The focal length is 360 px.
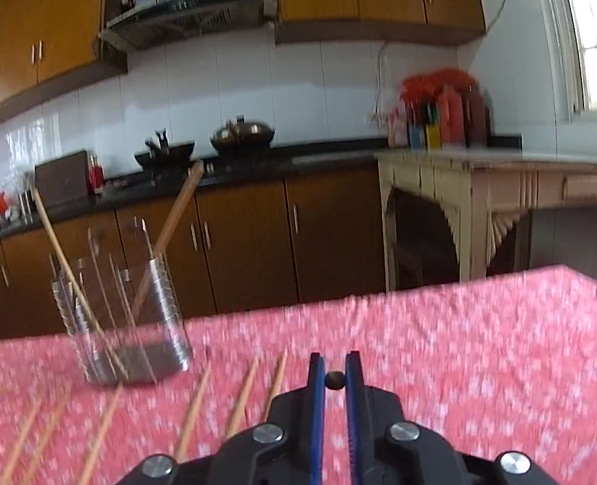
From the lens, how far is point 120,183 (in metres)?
1.808

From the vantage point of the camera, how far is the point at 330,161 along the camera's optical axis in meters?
1.475

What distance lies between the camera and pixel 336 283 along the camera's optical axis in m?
1.595

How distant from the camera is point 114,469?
0.228 metres

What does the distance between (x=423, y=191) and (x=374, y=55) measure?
1.313m

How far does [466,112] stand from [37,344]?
6.363ft

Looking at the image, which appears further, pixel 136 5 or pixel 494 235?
pixel 136 5

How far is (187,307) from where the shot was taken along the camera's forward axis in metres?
1.545

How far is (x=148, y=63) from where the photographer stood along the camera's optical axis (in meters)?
1.756

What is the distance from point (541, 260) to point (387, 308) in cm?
143.4

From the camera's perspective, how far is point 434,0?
1462 millimetres

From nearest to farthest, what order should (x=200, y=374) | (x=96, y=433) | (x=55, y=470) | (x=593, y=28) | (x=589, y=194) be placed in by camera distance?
(x=55, y=470) → (x=96, y=433) → (x=200, y=374) → (x=589, y=194) → (x=593, y=28)

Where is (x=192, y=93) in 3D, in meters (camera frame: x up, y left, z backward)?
(0.839, 0.604, -1.829)

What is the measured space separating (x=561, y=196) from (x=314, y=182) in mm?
954

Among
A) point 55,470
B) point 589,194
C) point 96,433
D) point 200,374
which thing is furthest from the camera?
point 589,194

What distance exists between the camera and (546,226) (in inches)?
54.38

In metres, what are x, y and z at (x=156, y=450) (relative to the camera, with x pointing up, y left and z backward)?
(-0.174, 0.128, -0.254)

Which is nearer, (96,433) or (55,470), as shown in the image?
(55,470)

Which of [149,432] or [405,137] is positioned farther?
[405,137]

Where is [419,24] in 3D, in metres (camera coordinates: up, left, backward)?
(1.141, -0.583, -1.522)

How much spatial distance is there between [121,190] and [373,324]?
1.630 meters

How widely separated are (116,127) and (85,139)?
0.221 metres

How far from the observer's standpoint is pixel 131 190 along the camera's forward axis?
5.181ft
